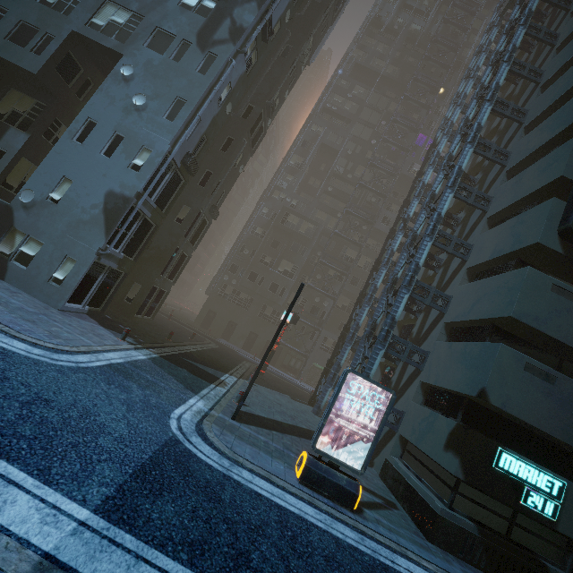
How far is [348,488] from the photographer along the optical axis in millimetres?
7820

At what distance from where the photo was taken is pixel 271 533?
5.35 m

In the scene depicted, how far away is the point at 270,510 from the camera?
602 centimetres

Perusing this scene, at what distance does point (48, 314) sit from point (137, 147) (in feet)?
26.9

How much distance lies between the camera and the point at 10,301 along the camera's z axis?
33.0 ft

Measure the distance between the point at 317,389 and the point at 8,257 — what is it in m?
19.1

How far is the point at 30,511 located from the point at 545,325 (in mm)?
13587

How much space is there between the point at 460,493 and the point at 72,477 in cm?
1051

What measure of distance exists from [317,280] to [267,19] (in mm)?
26880

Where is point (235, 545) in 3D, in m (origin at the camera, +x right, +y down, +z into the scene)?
(-0.83, 4.17, 4.61)

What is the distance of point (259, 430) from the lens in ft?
33.8

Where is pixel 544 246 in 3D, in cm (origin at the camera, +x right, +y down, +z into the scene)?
(934, -144, 1036)

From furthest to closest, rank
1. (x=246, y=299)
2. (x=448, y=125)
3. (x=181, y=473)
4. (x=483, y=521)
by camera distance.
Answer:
(x=246, y=299)
(x=448, y=125)
(x=483, y=521)
(x=181, y=473)

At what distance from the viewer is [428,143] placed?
139ft

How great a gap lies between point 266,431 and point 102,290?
1051 cm

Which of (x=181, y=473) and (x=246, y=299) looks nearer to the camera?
(x=181, y=473)

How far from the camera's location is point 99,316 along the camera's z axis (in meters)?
14.6

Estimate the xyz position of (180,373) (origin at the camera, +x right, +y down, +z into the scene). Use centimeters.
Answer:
(-455, 374, 1227)

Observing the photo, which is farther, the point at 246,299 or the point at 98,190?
the point at 246,299

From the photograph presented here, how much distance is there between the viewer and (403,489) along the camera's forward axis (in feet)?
34.6

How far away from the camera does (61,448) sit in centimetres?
472

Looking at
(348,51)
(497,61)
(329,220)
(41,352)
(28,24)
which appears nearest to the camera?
(41,352)

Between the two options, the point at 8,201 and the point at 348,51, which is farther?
the point at 348,51
